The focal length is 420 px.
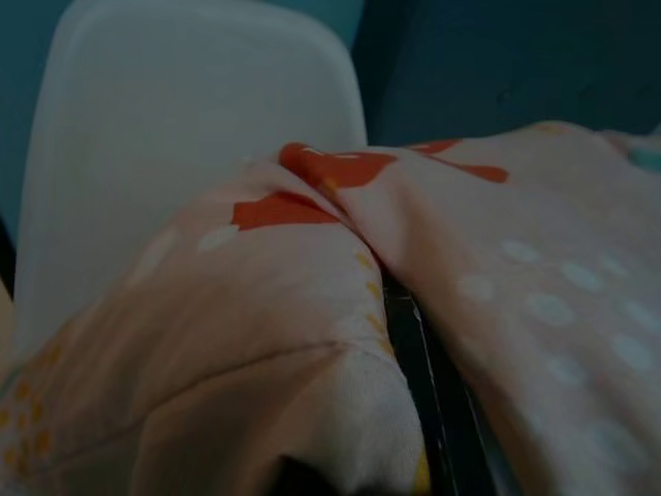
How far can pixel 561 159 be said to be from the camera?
15.6 cm

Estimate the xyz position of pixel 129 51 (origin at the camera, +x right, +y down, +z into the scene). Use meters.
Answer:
(-0.156, -0.149, 0.319)

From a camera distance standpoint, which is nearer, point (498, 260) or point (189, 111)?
point (498, 260)

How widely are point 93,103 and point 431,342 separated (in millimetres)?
349

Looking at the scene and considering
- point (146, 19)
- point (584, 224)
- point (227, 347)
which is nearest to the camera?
point (227, 347)

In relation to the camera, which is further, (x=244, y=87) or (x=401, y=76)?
(x=401, y=76)

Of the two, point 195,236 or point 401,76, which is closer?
point 195,236

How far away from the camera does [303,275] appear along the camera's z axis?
0.238 feet

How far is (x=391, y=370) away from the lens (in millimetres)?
62

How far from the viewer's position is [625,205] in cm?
13.3

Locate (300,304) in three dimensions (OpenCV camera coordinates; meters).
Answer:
(-0.005, 0.009, 0.067)

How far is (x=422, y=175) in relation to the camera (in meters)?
0.11

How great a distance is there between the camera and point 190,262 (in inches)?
3.32

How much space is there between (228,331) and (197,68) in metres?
0.34

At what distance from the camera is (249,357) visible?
0.211ft

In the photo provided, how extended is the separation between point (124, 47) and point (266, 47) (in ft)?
0.38

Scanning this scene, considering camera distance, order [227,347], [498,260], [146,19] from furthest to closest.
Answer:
[146,19] → [498,260] → [227,347]

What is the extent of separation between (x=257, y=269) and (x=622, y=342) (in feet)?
0.22

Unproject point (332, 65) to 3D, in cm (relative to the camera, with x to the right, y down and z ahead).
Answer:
(-0.2, -17.1, 39.9)

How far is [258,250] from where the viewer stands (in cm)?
8.0

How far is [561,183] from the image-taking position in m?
0.14

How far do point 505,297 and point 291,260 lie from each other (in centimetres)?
4.0
